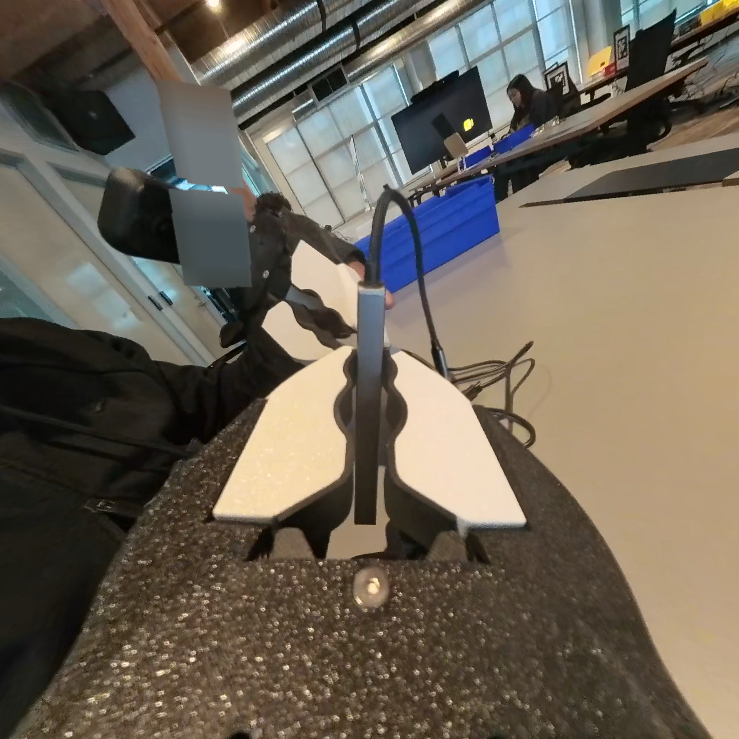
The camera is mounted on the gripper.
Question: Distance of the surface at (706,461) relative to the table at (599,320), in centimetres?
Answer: 15.0

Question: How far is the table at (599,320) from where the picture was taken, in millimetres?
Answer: 266

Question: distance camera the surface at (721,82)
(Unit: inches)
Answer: 139.6

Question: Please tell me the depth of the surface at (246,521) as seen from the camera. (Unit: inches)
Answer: 2.4

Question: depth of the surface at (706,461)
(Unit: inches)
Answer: 5.9

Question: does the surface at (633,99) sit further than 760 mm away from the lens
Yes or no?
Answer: Yes

